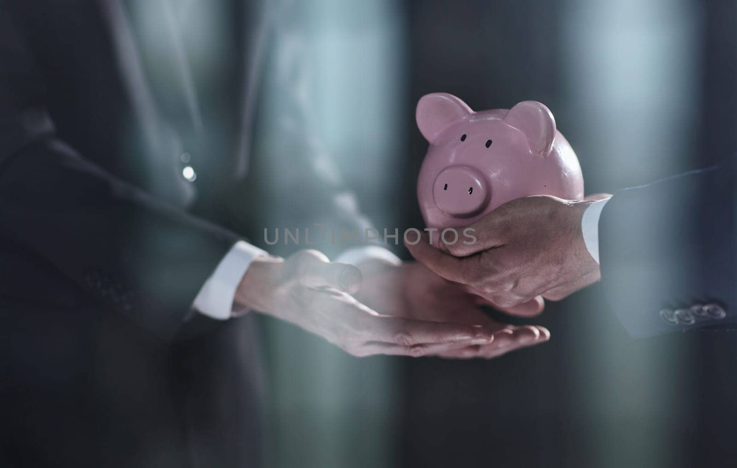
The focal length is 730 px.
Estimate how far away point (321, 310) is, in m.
0.496
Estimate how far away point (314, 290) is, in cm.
50.0
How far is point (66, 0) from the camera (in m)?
0.584
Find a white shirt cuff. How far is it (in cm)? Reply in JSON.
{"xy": [225, 282], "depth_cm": 55.2}
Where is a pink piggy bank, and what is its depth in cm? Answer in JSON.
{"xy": [488, 159], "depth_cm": 42.9}
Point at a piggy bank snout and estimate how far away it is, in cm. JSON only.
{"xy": [460, 191], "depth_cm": 42.9}
